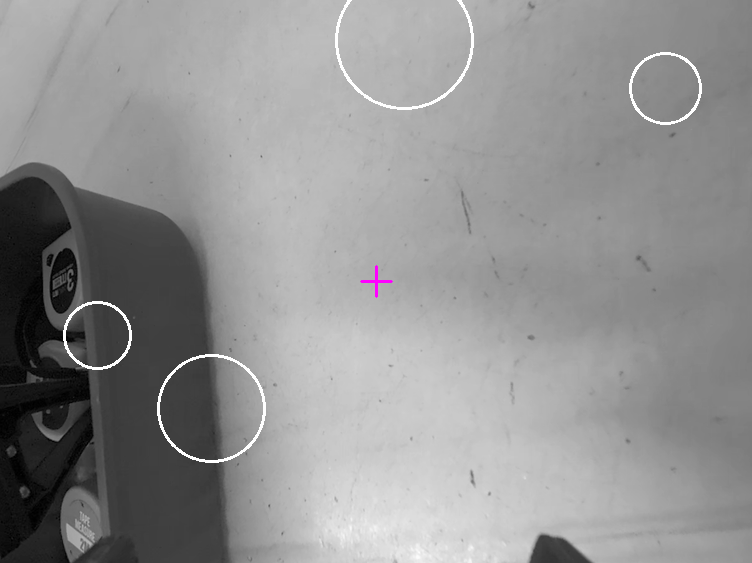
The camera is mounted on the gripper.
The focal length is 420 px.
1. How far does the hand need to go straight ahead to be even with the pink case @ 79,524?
0.109 m
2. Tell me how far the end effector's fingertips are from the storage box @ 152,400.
0.109 m
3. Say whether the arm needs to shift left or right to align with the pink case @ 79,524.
left
